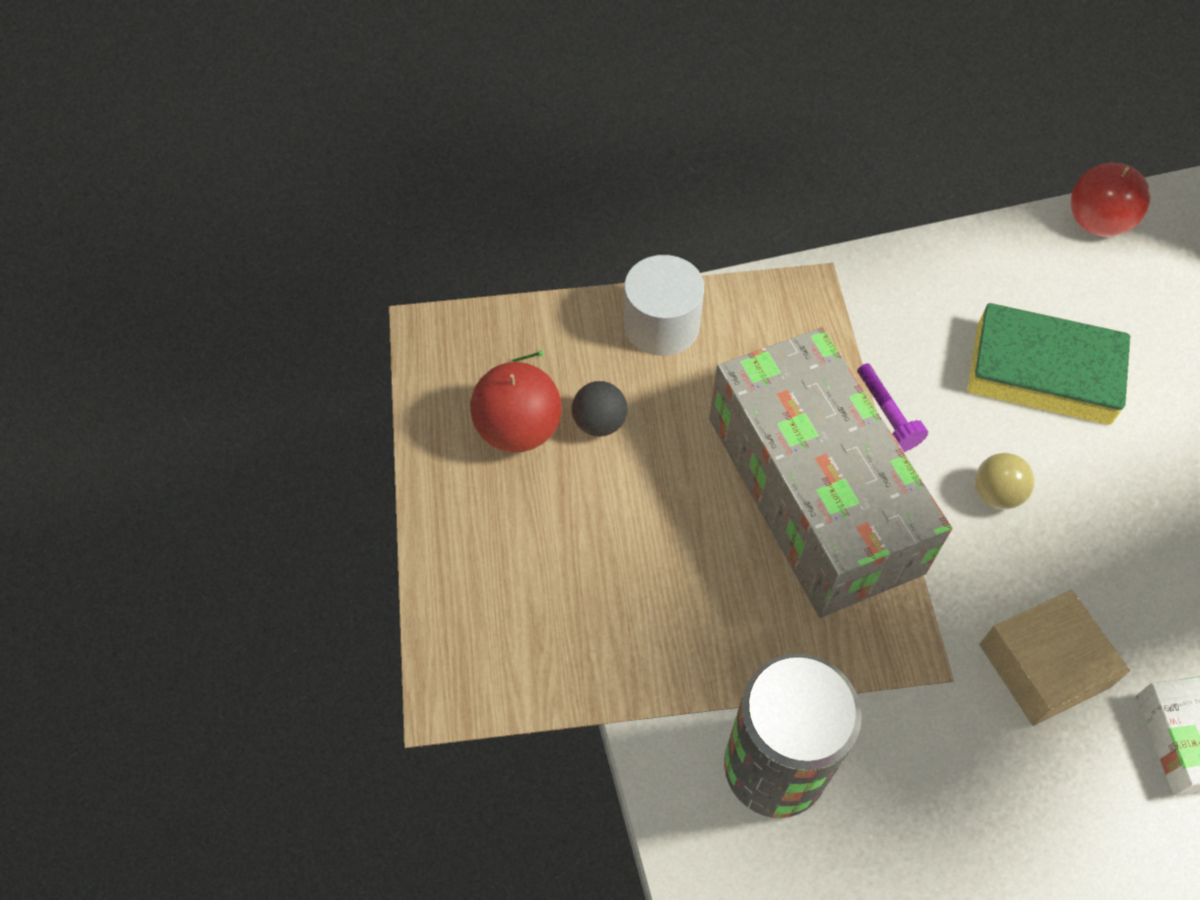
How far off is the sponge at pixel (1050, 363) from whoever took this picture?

About 0.861 meters

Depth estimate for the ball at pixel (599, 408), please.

About 0.828 meters

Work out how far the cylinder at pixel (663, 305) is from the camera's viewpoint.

About 0.860 meters

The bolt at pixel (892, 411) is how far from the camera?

About 0.847 meters

